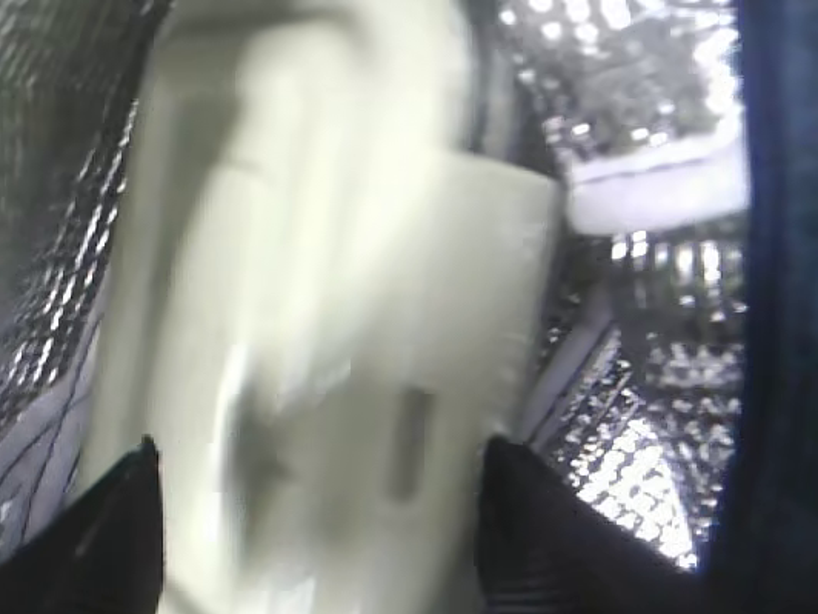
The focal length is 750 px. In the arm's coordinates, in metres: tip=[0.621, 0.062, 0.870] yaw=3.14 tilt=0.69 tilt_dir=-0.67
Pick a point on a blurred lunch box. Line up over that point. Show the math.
Blurred lunch box: pixel (312, 387)
Spot straight below the gripper: (322, 499)
Gap right in the image: about 0.002 m
Gap up in the image: about 0.018 m
Image right, in the arm's axes = (cos(yaw), sin(yaw)) = (cos(3.14), sin(3.14)) = (-1.000, 0.002)
Image up, in the arm's axes = (-sin(yaw), cos(yaw)) = (-0.002, -1.000)
Move = gap right * image right + gap up * image up = 0.002 * (-1.000, 0.002) + 0.018 * (-0.002, -1.000) = (-0.002, -0.018) m
Target = tip + move = (0.621, 0.062) + (-0.002, -0.018) = (0.619, 0.044) m
Distance to move = sqrt((-0.002)^2 + (-0.018)^2) = 0.018 m
Already lined up (within 0.02 m)? 0.018 < 0.02, so yes
